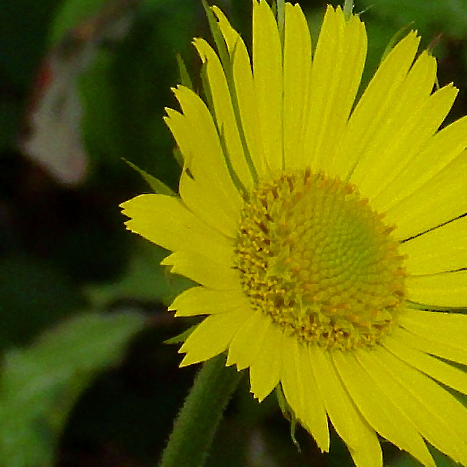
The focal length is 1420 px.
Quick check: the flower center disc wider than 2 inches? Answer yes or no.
no

